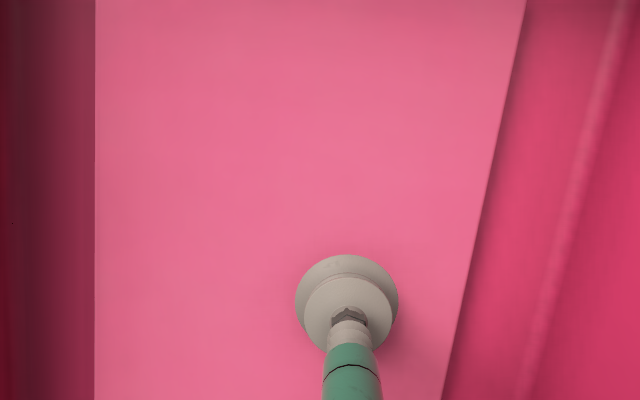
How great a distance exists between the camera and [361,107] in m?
0.152

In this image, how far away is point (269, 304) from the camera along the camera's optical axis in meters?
0.170

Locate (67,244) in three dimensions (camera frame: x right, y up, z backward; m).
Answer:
(-0.115, -0.020, -0.177)

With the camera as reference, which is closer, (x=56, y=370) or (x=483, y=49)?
(x=483, y=49)

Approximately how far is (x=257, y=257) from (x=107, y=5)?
0.112m

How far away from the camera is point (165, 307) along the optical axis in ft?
0.561

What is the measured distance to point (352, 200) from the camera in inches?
6.28

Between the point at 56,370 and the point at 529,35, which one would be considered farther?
the point at 56,370

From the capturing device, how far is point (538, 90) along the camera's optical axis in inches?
6.29

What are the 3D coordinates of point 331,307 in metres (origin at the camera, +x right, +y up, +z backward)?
(0.004, -0.042, -0.152)

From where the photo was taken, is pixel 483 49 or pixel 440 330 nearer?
pixel 483 49

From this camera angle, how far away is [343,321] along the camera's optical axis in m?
0.140

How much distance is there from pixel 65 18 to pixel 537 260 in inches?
8.83

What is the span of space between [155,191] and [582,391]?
0.186 m

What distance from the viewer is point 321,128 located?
154mm

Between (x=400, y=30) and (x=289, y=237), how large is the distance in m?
0.091

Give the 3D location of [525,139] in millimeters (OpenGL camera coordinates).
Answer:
(86, 25, -164)

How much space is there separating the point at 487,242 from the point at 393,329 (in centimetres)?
5.7

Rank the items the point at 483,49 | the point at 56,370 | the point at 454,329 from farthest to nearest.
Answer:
1. the point at 56,370
2. the point at 454,329
3. the point at 483,49

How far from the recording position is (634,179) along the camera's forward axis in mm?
139

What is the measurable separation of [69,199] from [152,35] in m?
0.082

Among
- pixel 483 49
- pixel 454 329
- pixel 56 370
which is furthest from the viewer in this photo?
pixel 56 370

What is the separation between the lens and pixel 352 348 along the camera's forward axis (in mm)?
122
